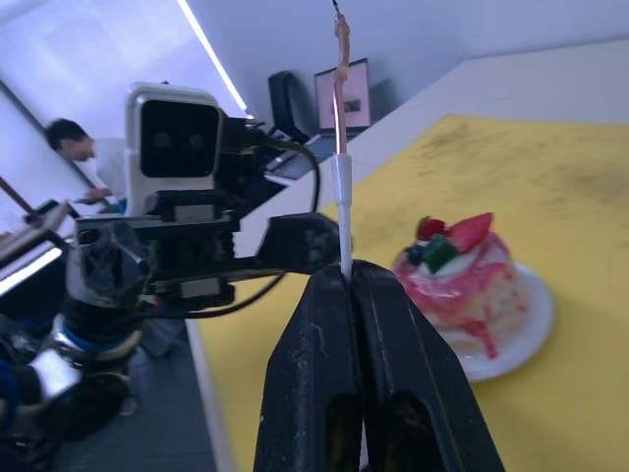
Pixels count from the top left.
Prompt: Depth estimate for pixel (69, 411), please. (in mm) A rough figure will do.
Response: Roughly 305 millimetres

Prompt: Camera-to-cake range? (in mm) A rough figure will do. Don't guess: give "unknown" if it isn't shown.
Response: Roughly 241 millimetres

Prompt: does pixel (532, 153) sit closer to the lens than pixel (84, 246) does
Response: No

